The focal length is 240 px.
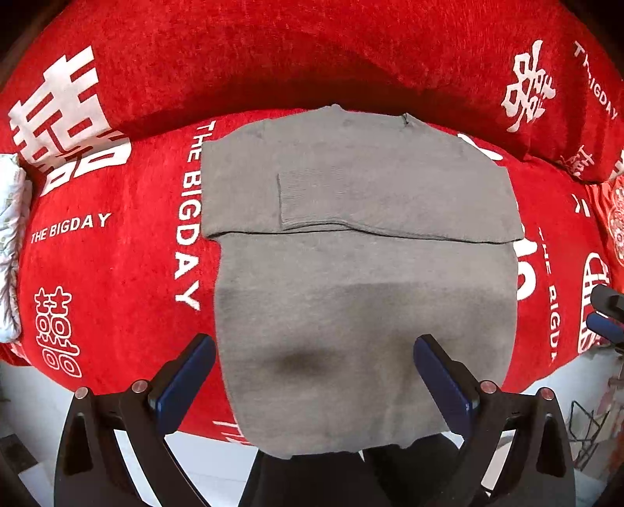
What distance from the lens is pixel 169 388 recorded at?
68 millimetres

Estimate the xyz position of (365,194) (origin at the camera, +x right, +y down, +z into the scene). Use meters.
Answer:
(0.064, -0.089, 0.289)

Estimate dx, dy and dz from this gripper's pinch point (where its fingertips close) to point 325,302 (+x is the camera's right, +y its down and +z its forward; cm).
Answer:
(1.2, 0.5, 13.1)

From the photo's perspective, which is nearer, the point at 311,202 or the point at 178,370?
the point at 178,370

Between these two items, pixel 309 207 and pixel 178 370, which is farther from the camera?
pixel 309 207

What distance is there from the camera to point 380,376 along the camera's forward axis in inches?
10.04

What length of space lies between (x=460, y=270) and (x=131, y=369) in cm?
48.3

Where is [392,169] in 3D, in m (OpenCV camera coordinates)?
(0.107, -0.134, 0.302)

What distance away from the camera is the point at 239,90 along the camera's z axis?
0.905 feet

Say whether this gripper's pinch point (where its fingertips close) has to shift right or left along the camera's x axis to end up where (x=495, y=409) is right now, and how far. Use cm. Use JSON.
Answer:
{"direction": "right", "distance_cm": 5.9}

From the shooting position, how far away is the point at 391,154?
0.310m

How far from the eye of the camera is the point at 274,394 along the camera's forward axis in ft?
0.814

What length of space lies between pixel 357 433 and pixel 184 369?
271mm

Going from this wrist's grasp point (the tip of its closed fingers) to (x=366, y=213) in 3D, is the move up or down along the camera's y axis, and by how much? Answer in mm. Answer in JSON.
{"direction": "up", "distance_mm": 99}

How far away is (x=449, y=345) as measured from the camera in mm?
261

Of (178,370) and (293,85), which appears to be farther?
(293,85)

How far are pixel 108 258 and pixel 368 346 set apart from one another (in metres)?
0.414

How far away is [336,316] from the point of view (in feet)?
0.852

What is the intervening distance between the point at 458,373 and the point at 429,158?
33.8 cm

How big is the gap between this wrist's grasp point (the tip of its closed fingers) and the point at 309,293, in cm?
13.2

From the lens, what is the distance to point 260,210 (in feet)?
0.898

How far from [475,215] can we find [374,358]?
0.248 meters

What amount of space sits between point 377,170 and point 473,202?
15.7 cm

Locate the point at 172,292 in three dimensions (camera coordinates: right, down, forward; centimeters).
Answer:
(-17.9, 3.4, 26.5)

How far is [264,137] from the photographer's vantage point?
304 millimetres
